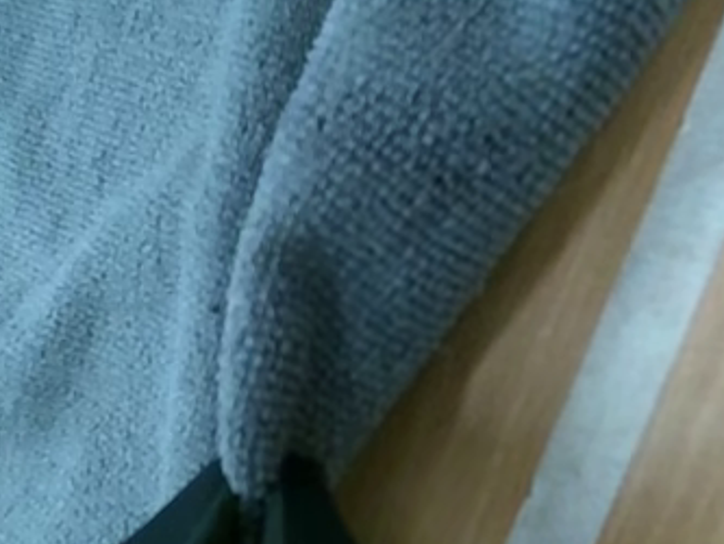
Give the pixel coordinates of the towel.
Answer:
[375,153]

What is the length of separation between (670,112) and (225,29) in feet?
0.270

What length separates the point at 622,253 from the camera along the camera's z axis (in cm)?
12.0

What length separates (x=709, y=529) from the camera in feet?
0.355

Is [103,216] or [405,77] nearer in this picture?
[405,77]

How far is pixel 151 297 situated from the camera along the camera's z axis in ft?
0.511

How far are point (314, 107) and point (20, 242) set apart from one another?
10.0 centimetres

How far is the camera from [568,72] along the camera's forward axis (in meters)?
0.111

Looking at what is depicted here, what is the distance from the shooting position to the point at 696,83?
0.380ft

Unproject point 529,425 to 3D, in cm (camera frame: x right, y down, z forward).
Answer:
(2.5, 2.3, 12.5)

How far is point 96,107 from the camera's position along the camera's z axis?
178 millimetres

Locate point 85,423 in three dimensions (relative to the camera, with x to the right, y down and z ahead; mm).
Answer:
(-54, 29, 164)

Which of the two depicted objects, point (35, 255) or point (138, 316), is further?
point (35, 255)

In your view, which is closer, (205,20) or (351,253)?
(351,253)

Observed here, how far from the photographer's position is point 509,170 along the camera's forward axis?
0.378 ft

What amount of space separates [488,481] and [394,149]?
0.052 metres

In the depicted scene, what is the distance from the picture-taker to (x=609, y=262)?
12.0 cm

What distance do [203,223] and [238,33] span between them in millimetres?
32
